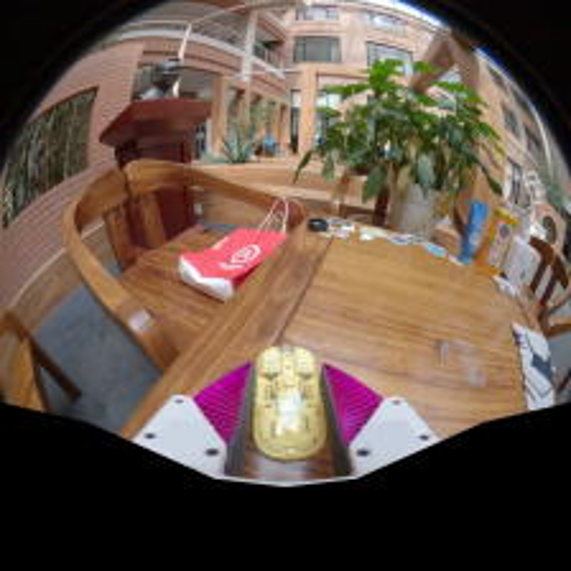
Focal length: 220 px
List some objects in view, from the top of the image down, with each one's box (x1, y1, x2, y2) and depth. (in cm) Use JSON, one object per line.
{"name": "red pedestal", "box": [99, 99, 212, 247], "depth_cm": 79.7}
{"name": "wooden chair", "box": [61, 161, 275, 370], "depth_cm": 47.2}
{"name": "red paper bag", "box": [178, 214, 288, 301], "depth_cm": 53.5}
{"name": "colorful sticker", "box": [426, 242, 446, 257], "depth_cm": 45.9}

